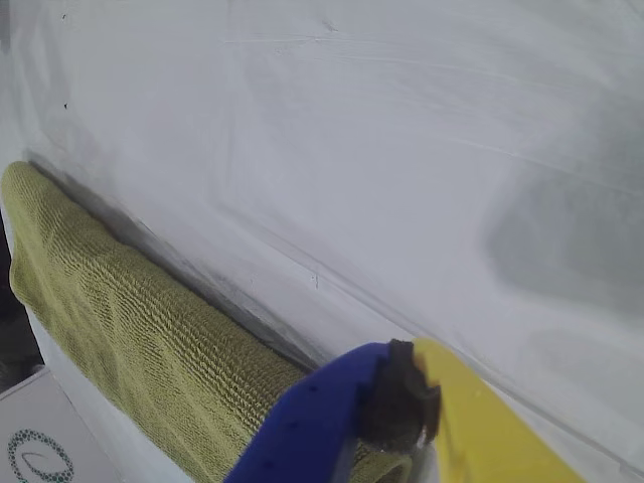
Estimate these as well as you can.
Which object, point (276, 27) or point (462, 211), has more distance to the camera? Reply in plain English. Comparing how far point (276, 27) and point (462, 211) are from the camera, the farther is point (276, 27).
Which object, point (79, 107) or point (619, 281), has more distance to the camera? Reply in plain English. Comparing how far point (79, 107) and point (619, 281) are from the camera, the farther is point (79, 107).
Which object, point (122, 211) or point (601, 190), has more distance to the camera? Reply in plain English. Comparing how far point (122, 211) and point (601, 190) are from the camera, the farther is point (122, 211).
